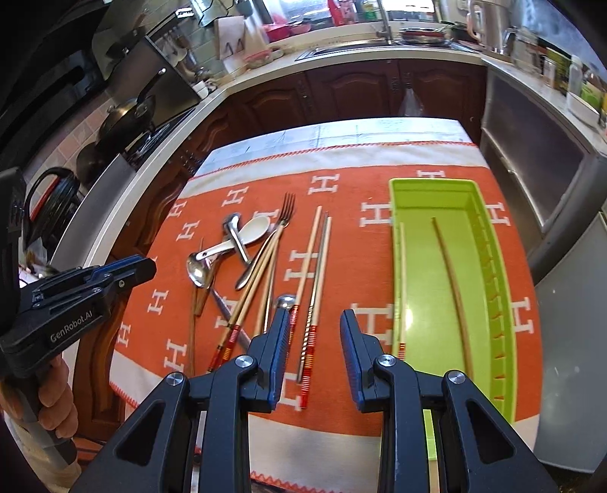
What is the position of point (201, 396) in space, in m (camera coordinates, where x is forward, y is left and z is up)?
(0.062, 0.038, -0.046)

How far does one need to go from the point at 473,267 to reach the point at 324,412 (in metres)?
0.23

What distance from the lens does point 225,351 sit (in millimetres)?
253

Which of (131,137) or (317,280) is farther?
(131,137)

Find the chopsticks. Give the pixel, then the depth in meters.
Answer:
(314, 273), 0.279 meters

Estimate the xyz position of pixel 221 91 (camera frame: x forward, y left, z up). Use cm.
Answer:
(74.6, 39.2, 71.8)

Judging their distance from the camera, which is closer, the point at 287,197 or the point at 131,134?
the point at 287,197

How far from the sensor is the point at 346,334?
3.91 inches

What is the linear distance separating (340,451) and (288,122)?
3.568 feet

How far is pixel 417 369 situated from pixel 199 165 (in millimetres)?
830

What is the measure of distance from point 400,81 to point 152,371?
111.9 cm

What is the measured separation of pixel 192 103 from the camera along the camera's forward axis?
743mm

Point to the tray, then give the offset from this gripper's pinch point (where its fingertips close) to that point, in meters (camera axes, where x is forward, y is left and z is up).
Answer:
(428, 265), offset (0.115, -0.131, 0.029)

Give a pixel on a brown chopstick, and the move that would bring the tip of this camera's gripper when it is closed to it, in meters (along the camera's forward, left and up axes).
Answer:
(453, 288), offset (0.092, -0.152, 0.005)

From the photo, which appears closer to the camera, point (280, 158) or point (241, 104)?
point (280, 158)

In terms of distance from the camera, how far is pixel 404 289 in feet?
0.75

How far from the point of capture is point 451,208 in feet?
0.89

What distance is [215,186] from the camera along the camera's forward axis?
1.502 ft

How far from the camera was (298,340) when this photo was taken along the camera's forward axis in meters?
0.24

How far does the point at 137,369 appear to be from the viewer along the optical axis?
0.27 meters
